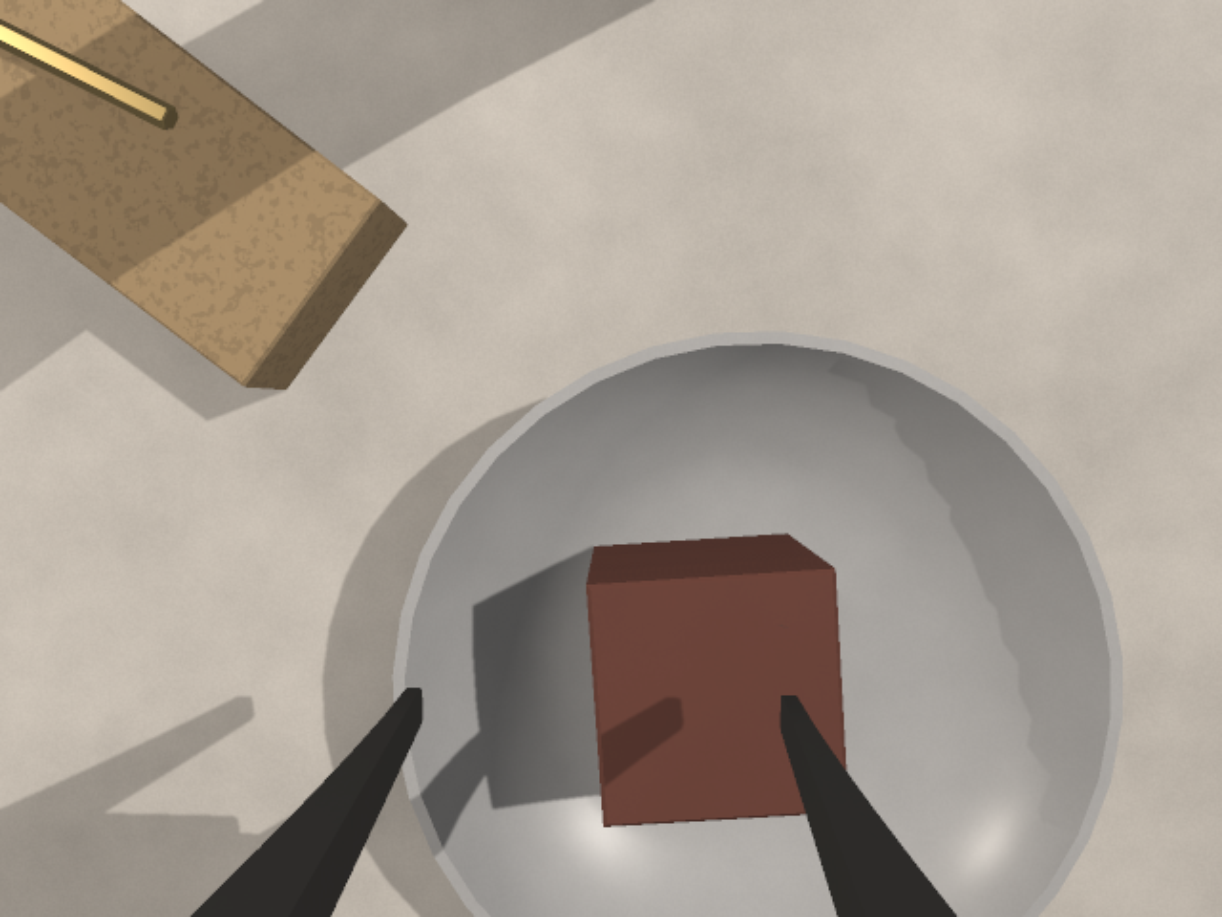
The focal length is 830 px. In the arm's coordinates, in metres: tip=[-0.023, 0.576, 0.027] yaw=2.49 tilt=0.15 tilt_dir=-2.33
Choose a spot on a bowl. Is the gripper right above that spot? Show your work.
Bowl: pixel (923, 627)
Spot straight below the gripper: (603, 669)
Gap right in the picture ~ 0.088 m
Gap up in the picture ~ -0.003 m
Picture right, in the arm's axes = (cos(yaw), sin(yaw)) = (cos(2.49), sin(2.49)) = (-0.795, 0.606)
Picture up, in the arm's axes = (-sin(yaw), cos(yaw)) = (-0.606, -0.795)
Move = gap right * picture right + gap up * picture up = 0.088 * (-0.795, 0.606) + (-0.003) * (-0.606, -0.795) = (-0.068, 0.056) m
New position = tip + move = (-0.023, 0.576) + (-0.068, 0.056) = (-0.091, 0.632) m
Length of the move = sqrt((-0.068)**2 + 0.056**2) = 0.088 m
Lined up (within 0.02 m)? 0.088 >= 0.02, so no
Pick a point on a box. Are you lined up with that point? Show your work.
Box: pixel (186, 193)
Spot straight below the gripper: (603, 669)
Gap right in the picture ~ -0.106 m
Gap up in the picture ~ 0.108 m
Picture right, in the arm's axes = (cos(yaw), sin(yaw)) = (cos(2.49), sin(2.49)) = (-0.795, 0.606)
Picture up, in the arm's axes = (-sin(yaw), cos(yaw)) = (-0.606, -0.795)
Move = gap right * picture right + gap up * picture up = -0.106 * (-0.795, 0.606) + 0.108 * (-0.606, -0.795) = (0.019, -0.150) m
New position = tip + move = (-0.023, 0.576) + (0.019, -0.150) = (-0.004, 0.426) m
Length of the move = sqrt(0.019**2 + (-0.150)**2) = 0.151 m
Lined up (within 0.02 m)? 0.151 >= 0.02, so no
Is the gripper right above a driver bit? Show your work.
Driver bit: pixel (86, 77)
Spot straight below the gripper: (603, 669)
Gap right in the picture ~ -0.127 m
Gap up in the picture ~ 0.133 m
Picture right, in the arm's axes = (cos(yaw), sin(yaw)) = (cos(2.49), sin(2.49)) = (-0.795, 0.606)
Picture up, in the arm's axes = (-sin(yaw), cos(yaw)) = (-0.606, -0.795)
Move = gap right * picture right + gap up * picture up = -0.127 * (-0.795, 0.606) + 0.133 * (-0.606, -0.795) = (0.020, -0.183) m
New position = tip + move = (-0.023, 0.576) + (0.020, -0.183) = (-0.003, 0.393) m
Length of the move = sqrt(0.020**2 + (-0.183)**2) = 0.184 m
Lined up (within 0.02 m)? 0.184 >= 0.02, so no
